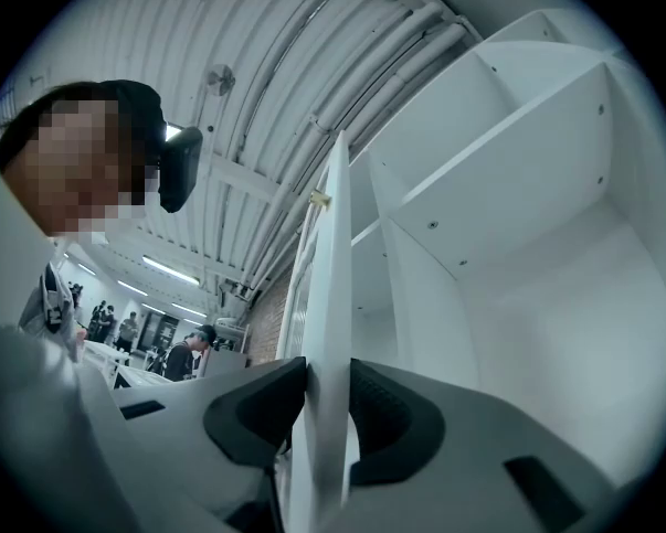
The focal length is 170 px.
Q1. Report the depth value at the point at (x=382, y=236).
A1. Around 10.1 in.

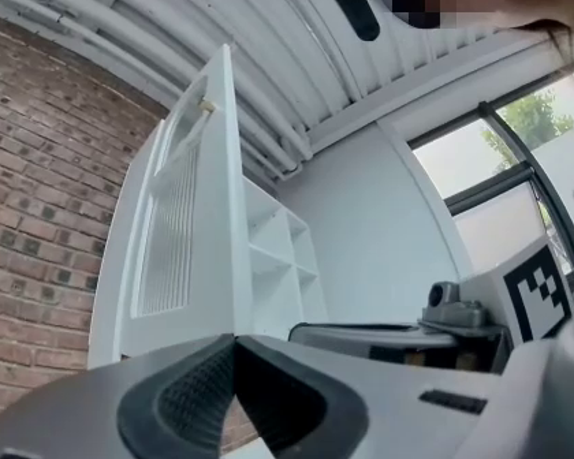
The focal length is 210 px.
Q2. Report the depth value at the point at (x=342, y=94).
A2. Around 68.6 in.

